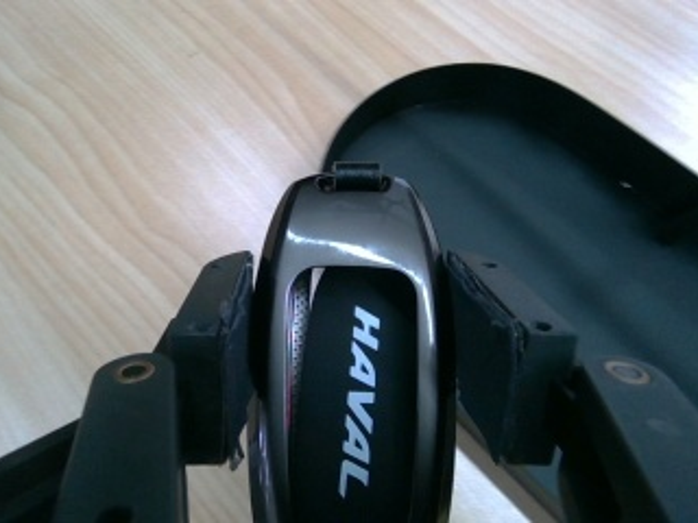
Checking the spot at [389, 127] against the glossy dark key fob at [350, 327], the farther from the camera turns out to be the spot at [389, 127].
The scene depth at the black oval tray at [548, 120] is 26.0 cm.
Along the camera's viewing axis, the spot at [25, 347] is 21.4 cm out.
Straight-line distance, the black oval tray at [548, 120] to the glossy dark key fob at [350, 327]: 22.2 cm.
By my estimate, the spot at [450, 171] is 25.6 cm from the camera.
The range from the camera to the spot at [402, 66] is 27.9 cm.
